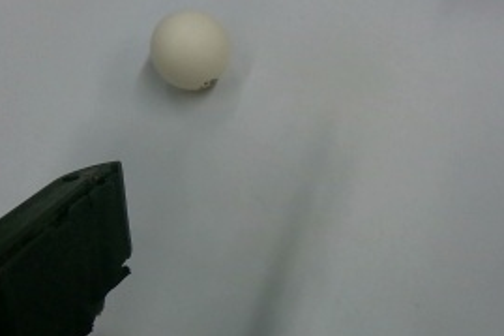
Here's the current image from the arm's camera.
**Question:** Is the white ball at (x=190, y=45) more than 1.9 centimetres in width?
**Answer:** yes

**Question:** Please report the distance between the lens and the white ball at (x=190, y=45). I need it in cm. A rough figure will do.
**Answer:** 19

